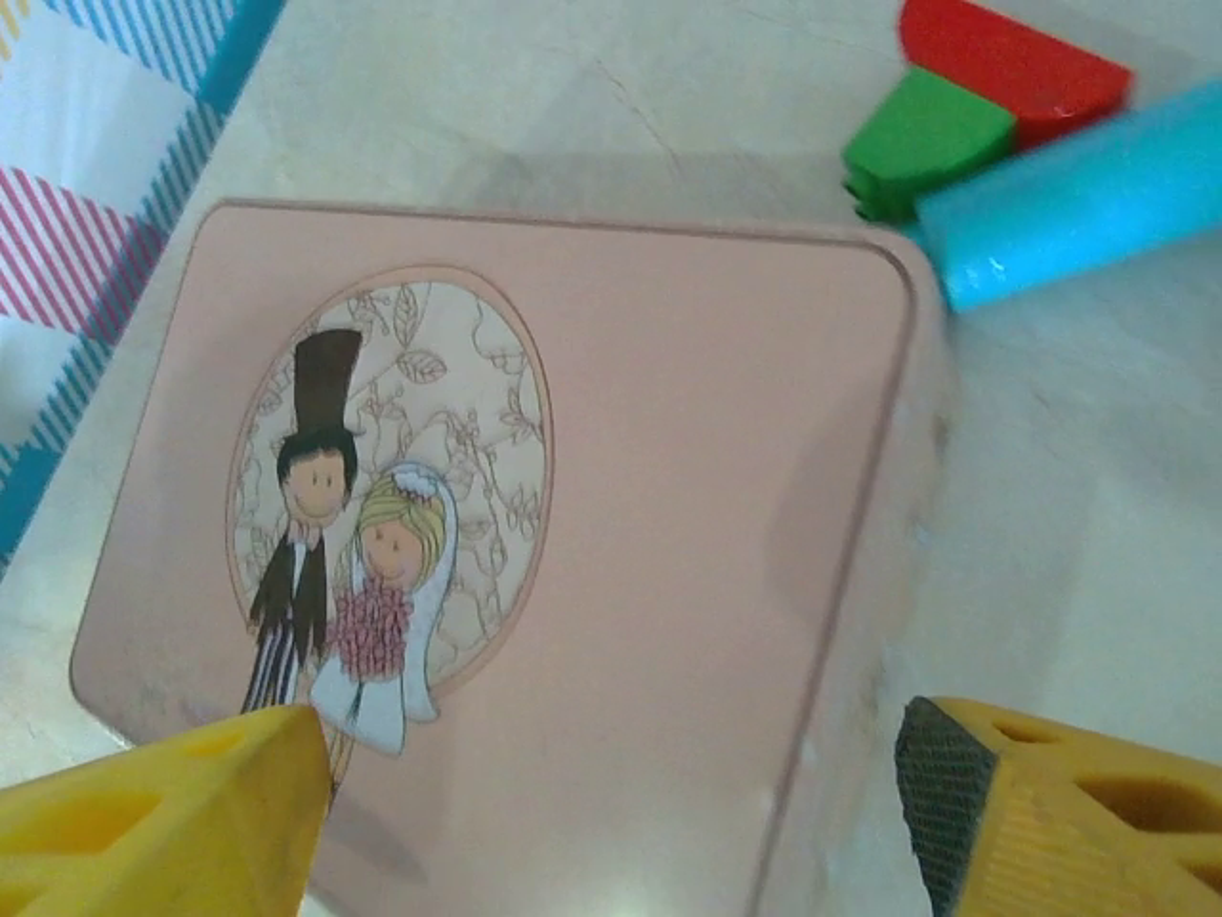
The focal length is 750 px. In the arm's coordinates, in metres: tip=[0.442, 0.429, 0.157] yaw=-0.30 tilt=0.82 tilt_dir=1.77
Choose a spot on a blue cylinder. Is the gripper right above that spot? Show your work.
Blue cylinder: pixel (1089, 191)
Spot straight below the gripper: (746, 709)
Offset right in the picture ≈ 0.074 m
Offset up in the picture ≈ 0.113 m
Picture right, in the arm's axes = (cos(yaw), sin(yaw)) = (cos(-0.30), sin(-0.30)) = (0.955, -0.296)
Picture up, in the arm's axes = (-sin(yaw), cos(yaw)) = (0.296, 0.955)
Move = offset right × picture right + offset up × picture up = 0.074 × (0.955, -0.296) + 0.113 × (0.296, 0.955) = (0.104, 0.086) m
Target = tip + move = (0.442, 0.429) + (0.104, 0.086) = (0.546, 0.515) m
Length of the move = √(0.104² + 0.086²) = 0.135 m
Lined up (within 0.02 m)? 0.135 ≥ 0.02, so no
